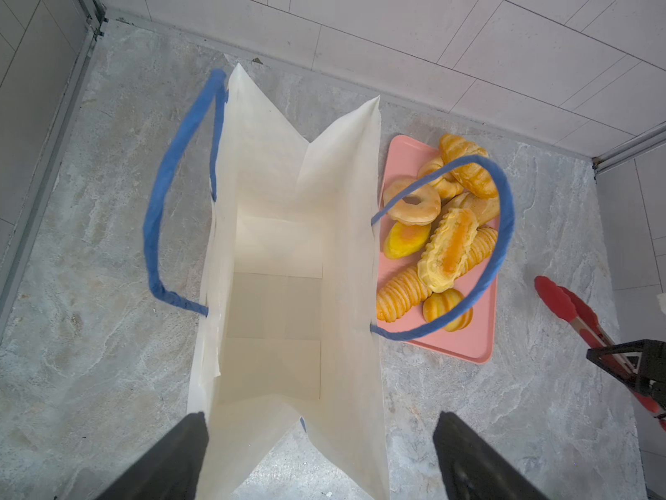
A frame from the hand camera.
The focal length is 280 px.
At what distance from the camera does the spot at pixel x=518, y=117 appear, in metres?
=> It's 0.665 metres away.
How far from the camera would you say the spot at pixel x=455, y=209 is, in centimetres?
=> It's roughly 48.9 centimetres from the lens.
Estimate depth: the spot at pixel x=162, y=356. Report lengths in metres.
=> It's 0.377 metres away.
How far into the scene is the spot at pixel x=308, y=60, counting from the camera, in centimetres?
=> I'd estimate 56.5 centimetres.
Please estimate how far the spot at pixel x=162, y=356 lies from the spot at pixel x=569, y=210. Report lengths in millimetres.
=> I'd say 863 millimetres.
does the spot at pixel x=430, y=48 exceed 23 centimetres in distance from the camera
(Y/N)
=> Y
